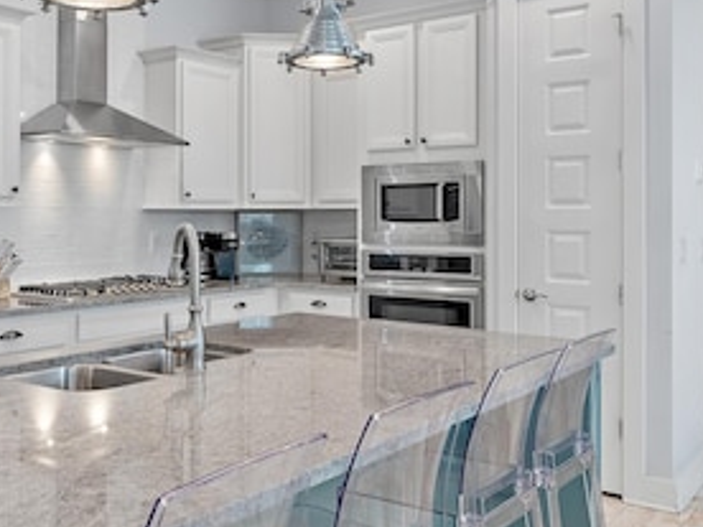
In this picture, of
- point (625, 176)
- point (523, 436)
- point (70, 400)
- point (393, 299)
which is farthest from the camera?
point (393, 299)

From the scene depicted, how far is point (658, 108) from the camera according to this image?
3849 millimetres

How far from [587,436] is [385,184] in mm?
2297

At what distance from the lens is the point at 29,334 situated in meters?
3.76

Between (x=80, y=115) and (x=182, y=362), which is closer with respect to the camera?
(x=182, y=362)

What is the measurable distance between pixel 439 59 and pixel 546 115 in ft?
2.46

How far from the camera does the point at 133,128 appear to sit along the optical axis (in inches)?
175

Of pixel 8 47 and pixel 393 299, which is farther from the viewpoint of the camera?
pixel 393 299

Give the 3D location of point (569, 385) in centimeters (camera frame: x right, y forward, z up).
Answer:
(59, 249, -33)

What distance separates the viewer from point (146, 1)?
78.1 inches

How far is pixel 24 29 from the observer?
432cm

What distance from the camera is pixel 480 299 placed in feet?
14.5

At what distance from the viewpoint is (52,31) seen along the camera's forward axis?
4454 millimetres

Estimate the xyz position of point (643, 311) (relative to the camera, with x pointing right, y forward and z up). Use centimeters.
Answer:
(125, 391, -20)

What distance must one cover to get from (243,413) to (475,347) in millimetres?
1070

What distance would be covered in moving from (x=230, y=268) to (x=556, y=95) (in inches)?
87.9

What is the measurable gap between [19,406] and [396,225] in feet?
10.1

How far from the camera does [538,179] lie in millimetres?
4170

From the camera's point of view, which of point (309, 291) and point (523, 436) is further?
point (309, 291)

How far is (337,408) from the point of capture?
1920 millimetres

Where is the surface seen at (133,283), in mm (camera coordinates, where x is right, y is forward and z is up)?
(-1201, 4730, -109)

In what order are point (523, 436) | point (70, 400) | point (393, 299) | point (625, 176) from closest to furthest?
point (70, 400) < point (523, 436) < point (625, 176) < point (393, 299)

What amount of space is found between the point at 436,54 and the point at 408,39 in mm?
194
